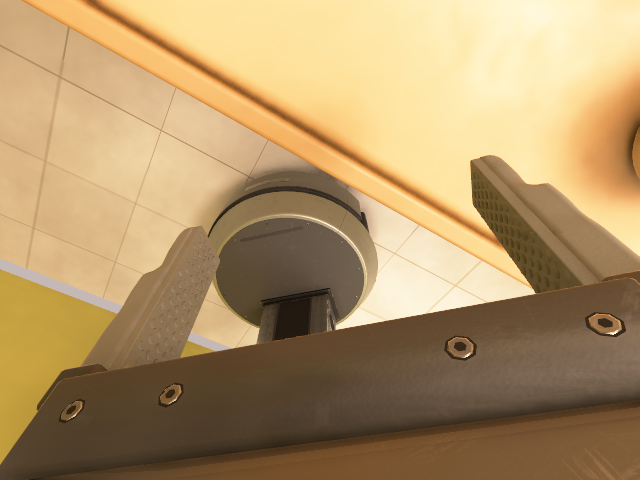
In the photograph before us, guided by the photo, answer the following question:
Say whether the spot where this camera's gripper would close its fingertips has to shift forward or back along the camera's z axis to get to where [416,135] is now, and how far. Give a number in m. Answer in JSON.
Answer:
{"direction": "forward", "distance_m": 0.060}

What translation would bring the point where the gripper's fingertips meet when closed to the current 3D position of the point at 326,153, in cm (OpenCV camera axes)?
(-0.2, -4.1, 6.7)

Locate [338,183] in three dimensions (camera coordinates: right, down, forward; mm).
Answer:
(62, -189, 1218)

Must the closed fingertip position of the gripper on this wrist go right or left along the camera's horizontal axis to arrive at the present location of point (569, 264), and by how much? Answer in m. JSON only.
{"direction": "right", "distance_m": 0.051}

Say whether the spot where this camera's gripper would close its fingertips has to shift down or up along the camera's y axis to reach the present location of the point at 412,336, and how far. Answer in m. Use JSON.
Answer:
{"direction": "down", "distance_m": 0.027}

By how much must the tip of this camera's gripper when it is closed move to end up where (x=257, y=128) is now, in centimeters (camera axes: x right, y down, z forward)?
(-4.2, -5.4, 6.0)

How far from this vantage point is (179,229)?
4.371 ft

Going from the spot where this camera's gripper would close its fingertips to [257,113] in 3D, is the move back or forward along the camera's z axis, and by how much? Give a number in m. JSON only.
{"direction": "forward", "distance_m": 0.055}

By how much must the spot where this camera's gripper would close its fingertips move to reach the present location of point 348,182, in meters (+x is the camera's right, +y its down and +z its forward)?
(0.012, -0.026, 0.077)

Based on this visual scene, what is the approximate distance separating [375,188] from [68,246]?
152.4 centimetres

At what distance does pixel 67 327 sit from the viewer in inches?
56.13

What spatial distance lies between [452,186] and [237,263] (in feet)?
3.051

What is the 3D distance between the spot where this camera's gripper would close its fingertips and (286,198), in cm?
87.9

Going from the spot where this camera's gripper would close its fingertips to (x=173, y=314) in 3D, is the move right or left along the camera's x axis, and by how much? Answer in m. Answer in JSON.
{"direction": "left", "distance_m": 0.054}

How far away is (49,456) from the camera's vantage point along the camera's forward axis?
0.061 meters

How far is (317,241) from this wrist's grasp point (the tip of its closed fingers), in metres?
0.890

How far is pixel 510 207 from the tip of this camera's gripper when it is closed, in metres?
0.068

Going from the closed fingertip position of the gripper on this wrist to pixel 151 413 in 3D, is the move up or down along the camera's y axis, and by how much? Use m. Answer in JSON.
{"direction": "down", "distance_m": 0.041}

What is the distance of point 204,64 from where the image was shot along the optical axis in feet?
0.645

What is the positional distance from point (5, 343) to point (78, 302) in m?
0.282
